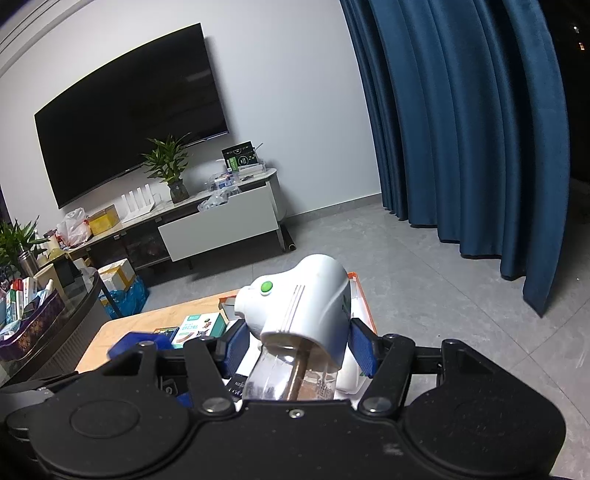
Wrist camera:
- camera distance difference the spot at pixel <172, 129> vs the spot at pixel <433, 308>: 53 centimetres.
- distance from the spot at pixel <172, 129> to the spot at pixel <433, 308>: 165 centimetres.
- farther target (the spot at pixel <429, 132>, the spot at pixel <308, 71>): The spot at pixel <308, 71>.
